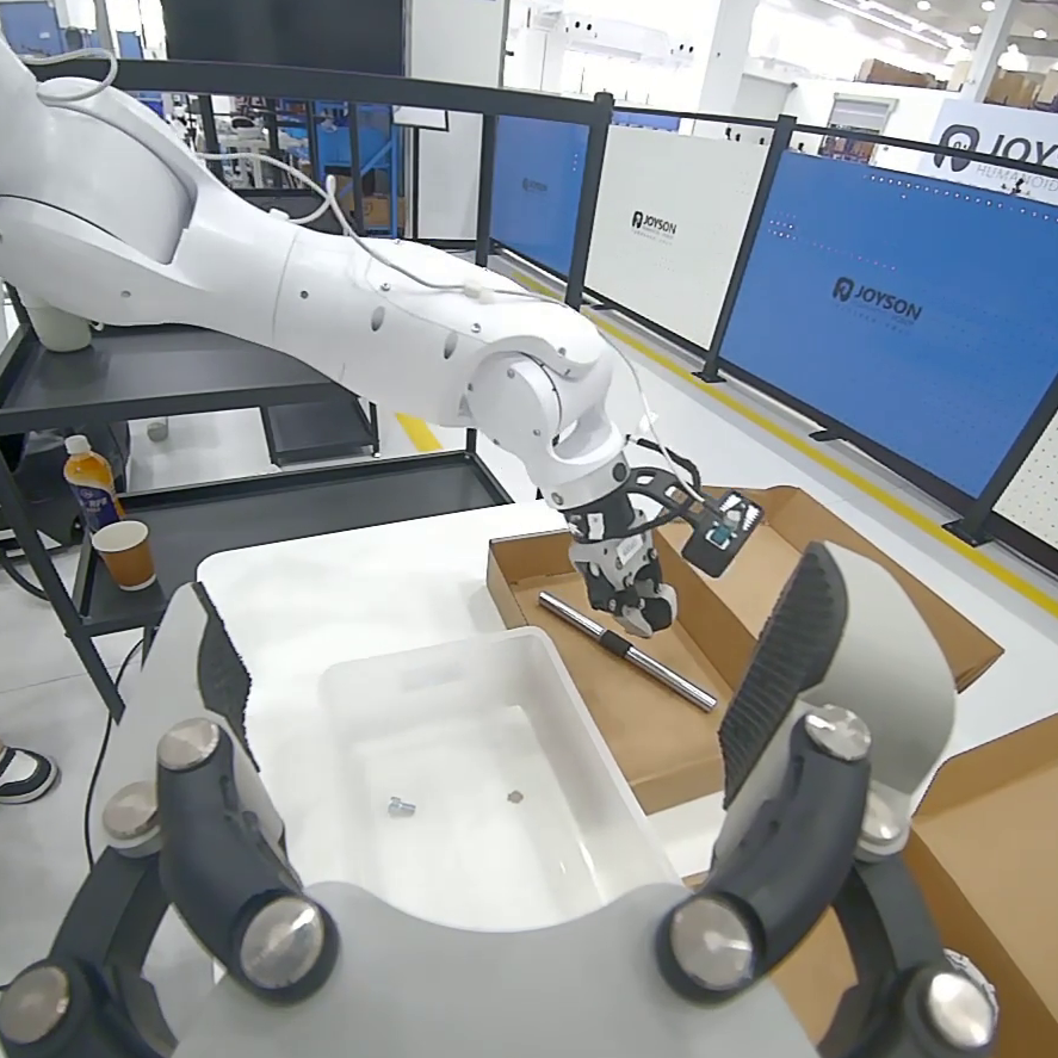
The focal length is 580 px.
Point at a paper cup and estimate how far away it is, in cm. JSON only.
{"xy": [125, 555], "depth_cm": 77.1}
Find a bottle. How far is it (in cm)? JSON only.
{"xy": [90, 481], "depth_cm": 79.3}
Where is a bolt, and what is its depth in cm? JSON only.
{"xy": [400, 806], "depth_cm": 45.6}
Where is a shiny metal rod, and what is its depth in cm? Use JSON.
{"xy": [628, 651], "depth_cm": 59.3}
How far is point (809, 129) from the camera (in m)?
1.980
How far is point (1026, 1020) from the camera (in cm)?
33.7
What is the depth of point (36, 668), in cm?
104.5
